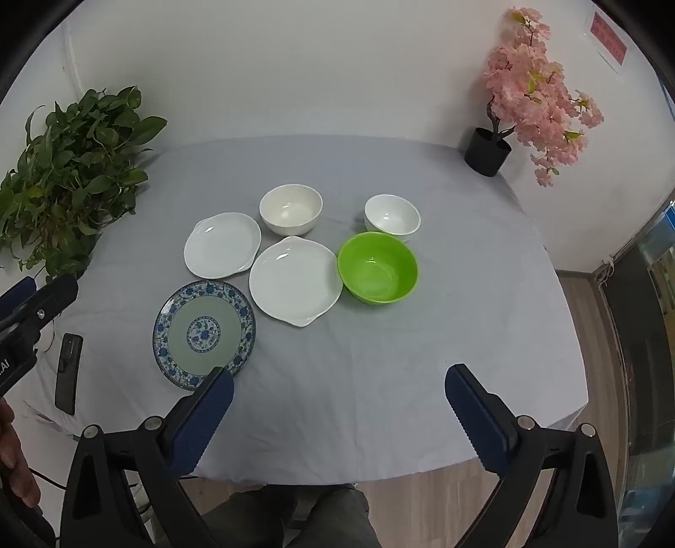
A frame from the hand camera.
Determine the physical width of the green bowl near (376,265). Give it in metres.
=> It measures about 0.129 m.
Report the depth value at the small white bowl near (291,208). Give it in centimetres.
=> Approximately 49.2 cm.
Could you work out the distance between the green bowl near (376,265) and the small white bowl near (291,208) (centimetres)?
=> I'd say 20.3 cm.
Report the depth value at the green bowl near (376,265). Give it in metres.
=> It's roughly 0.443 m from the lens.
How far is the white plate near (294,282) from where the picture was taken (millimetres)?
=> I'd say 414 mm.
